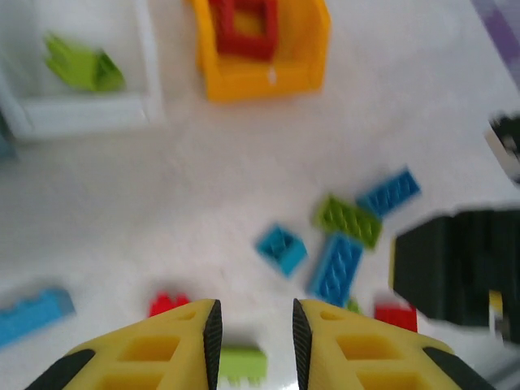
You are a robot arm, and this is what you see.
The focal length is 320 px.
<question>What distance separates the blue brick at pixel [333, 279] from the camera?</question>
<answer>28.9 cm.</answer>
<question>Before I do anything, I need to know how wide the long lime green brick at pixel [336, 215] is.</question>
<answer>2.9 cm.</answer>
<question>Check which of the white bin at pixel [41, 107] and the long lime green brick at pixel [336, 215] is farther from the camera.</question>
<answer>The long lime green brick.</answer>
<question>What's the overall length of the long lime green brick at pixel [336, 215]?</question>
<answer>6.6 cm.</answer>
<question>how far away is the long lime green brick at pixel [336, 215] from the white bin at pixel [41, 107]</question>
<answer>26.7 cm.</answer>
